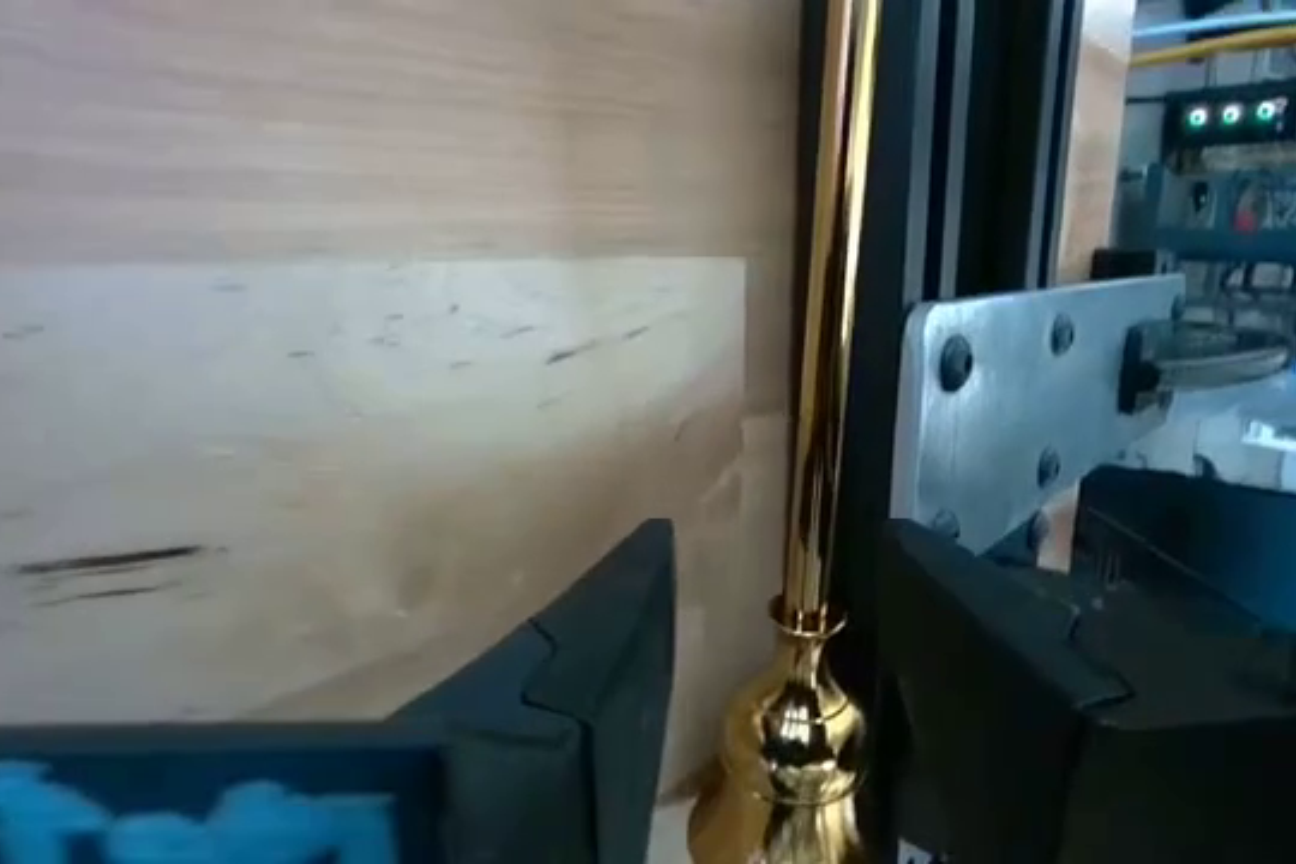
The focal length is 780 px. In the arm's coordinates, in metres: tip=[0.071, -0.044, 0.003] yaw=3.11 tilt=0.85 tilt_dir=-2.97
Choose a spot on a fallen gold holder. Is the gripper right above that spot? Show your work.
Fallen gold holder: pixel (824, 361)
Going straight down, the gripper lands at: (779, 554)
Error right in the image: about 0.009 m
Error up in the image: about 0.026 m
Image right, in the arm's axes = (cos(yaw), sin(yaw)) = (cos(3.11), sin(3.11)) = (-1.000, 0.032)
Image up, in the arm's axes = (-sin(yaw), cos(yaw)) = (-0.032, -1.000)
Move = error right * image right + error up * image up = 0.009 * (-1.000, 0.032) + 0.026 * (-0.032, -1.000) = (-0.010, -0.026) m
Target = tip + move = (0.071, -0.044) + (-0.010, -0.026) = (0.061, -0.070) m
Distance to move = sqrt((-0.010)^2 + (-0.026)^2) = 0.028 m
Lined up (within 0.02 m)? 0.028 >= 0.02, so no
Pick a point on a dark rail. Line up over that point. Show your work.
Dark rail: pixel (942, 195)
Going straight down, the gripper lands at: (779, 554)
Error right in the image: about 0.042 m
Error up in the image: about 0.051 m
Image right, in the arm's axes = (cos(yaw), sin(yaw)) = (cos(3.11), sin(3.11)) = (-1.000, 0.032)
Image up, in the arm's axes = (-sin(yaw), cos(yaw)) = (-0.032, -1.000)
Move = error right * image right + error up * image up = 0.042 * (-1.000, 0.032) + 0.051 * (-0.032, -1.000) = (-0.044, -0.050) m
Target = tip + move = (0.071, -0.044) + (-0.044, -0.050) = (0.027, -0.094) m
Distance to move = sqrt((-0.044)^2 + (-0.050)^2) = 0.067 m
Lined up to begin with (within 0.02 m)? 0.067 >= 0.02, so no
